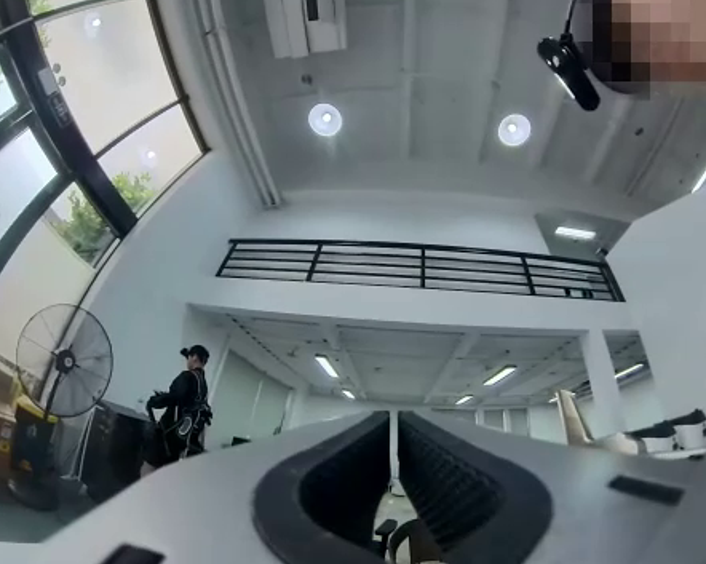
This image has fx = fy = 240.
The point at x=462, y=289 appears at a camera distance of 2.9 m.
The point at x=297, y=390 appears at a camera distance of 6.5 m.
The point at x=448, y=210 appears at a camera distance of 3.9 m.
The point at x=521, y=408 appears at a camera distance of 6.2 m.
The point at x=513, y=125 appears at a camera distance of 2.7 m.
